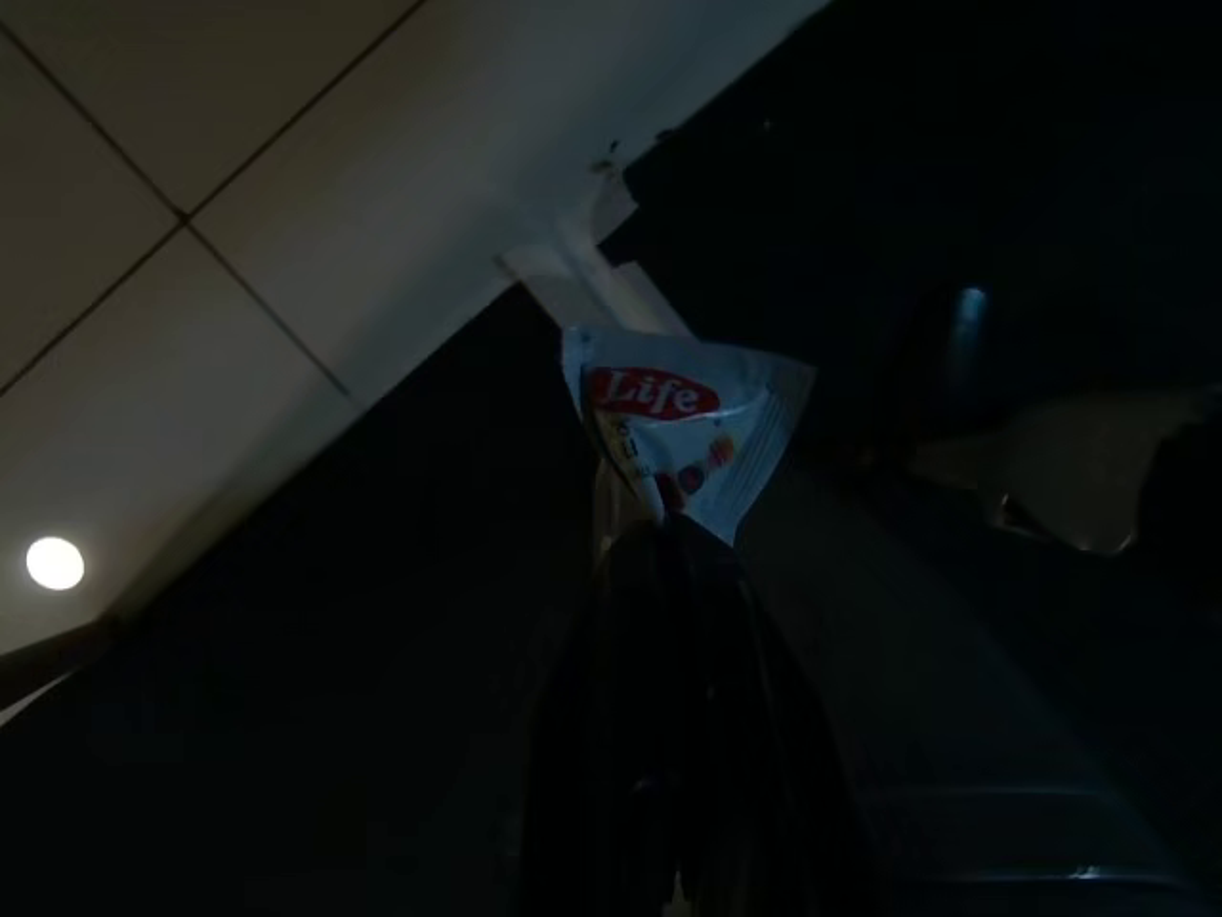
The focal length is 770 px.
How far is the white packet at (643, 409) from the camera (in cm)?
12.9
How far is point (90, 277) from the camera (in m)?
0.497
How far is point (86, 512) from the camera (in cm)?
53.0
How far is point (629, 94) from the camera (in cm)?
50.5
